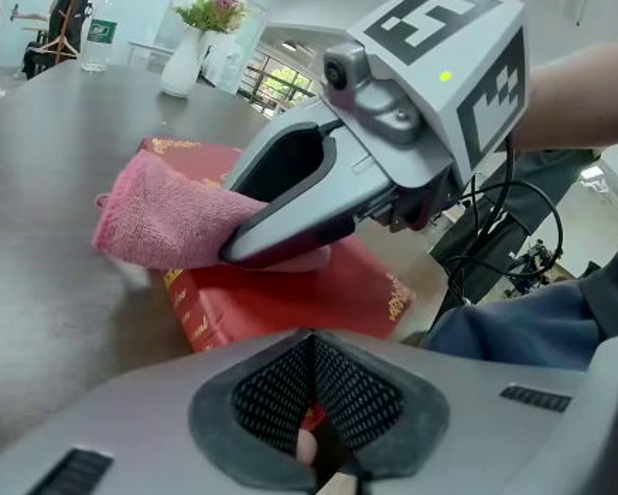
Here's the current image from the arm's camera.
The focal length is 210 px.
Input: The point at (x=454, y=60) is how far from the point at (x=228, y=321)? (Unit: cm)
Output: distance from the point at (x=228, y=321) to the point at (x=454, y=60) is roughly 16.3 cm
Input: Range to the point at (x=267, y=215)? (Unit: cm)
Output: The estimated depth of the point at (x=267, y=215) from the camera is 12.1 cm.
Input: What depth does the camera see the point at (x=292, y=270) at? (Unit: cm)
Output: The distance from the camera to the point at (x=292, y=270) is 14.5 cm.
